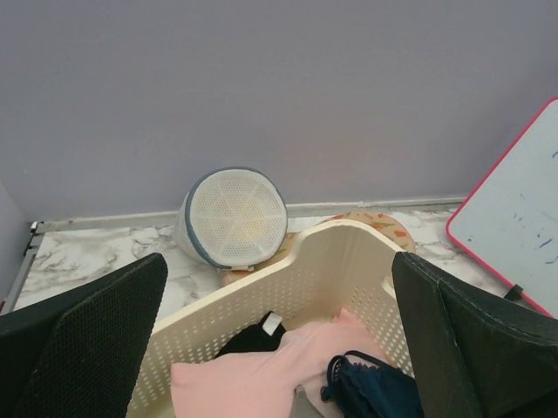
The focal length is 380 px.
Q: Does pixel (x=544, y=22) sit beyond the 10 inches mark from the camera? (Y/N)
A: Y
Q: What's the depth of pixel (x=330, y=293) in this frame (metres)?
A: Somewhere near 0.503 metres.
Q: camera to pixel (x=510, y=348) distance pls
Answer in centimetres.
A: I'd estimate 6.8 centimetres.
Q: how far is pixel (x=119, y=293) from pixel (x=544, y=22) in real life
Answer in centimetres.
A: Roughly 71.2 centimetres in a straight line.
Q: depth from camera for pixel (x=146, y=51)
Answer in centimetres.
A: Pixel (x=146, y=51) sits about 51.6 centimetres away.
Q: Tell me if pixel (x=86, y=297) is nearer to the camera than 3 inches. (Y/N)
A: N
